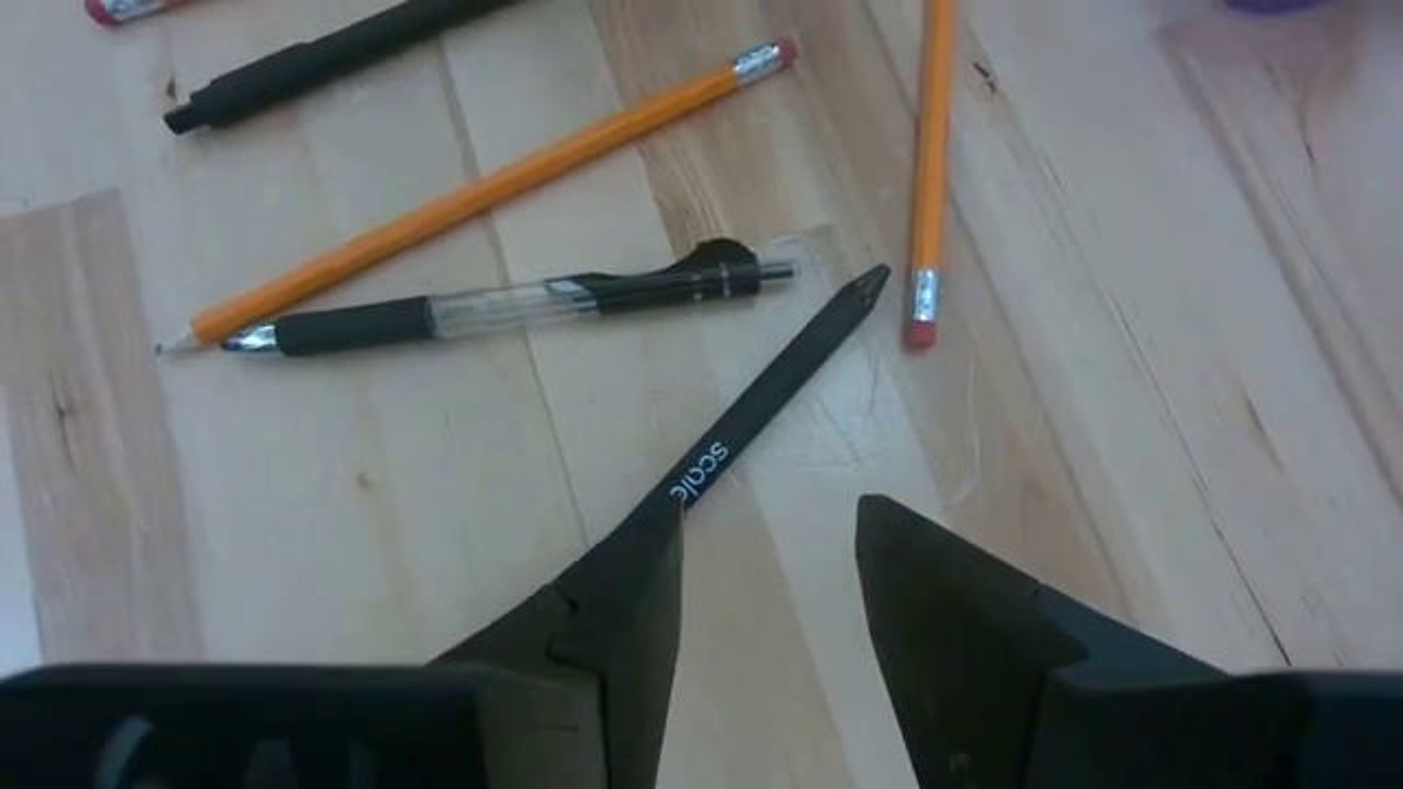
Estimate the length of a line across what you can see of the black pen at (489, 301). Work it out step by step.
True size ~ 14.5 cm
Edges: (225, 340), (787, 259)
Size in the image = sqrt((787 - 225)**2 + (340 - 259)**2) = 568 px
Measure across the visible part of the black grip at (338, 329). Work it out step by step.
True size ~ 3.8 cm
Edges: (278, 338), (430, 316)
Size in the image = sqrt((430 - 278)**2 + (338 - 316)**2) = 154 px
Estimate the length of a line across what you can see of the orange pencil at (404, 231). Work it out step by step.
True size ~ 18.9 cm
Edges: (156, 351), (794, 44)
Size in the image = sqrt((794 - 156)**2 + (351 - 44)**2) = 708 px
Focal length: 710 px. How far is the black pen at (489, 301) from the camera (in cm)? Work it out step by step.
Distance = focal length * true size / size in the image = 710 * 14.5 / 568 = 18.1 cm
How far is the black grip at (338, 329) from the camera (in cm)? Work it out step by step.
Distance = focal length * true size / size in the image = 710 * 3.8 / 154 = 17.5 cm
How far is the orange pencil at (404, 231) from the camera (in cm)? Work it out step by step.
Distance = focal length * true size / size in the image = 710 * 18.9 / 708 = 19.0 cm
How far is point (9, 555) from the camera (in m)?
0.17
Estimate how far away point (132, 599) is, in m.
0.17
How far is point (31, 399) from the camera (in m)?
0.18
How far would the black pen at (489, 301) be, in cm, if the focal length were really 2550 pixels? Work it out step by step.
Distance = focal length * true size / size in the image = 2550 * 14.5 / 568 = 65.1 cm
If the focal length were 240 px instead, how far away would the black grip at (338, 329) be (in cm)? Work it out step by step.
Distance = focal length * true size / size in the image = 240 * 3.8 / 154 = 5.9 cm
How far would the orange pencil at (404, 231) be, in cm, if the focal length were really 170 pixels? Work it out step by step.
Distance = focal length * true size / size in the image = 170 * 18.9 / 708 = 4.5 cm
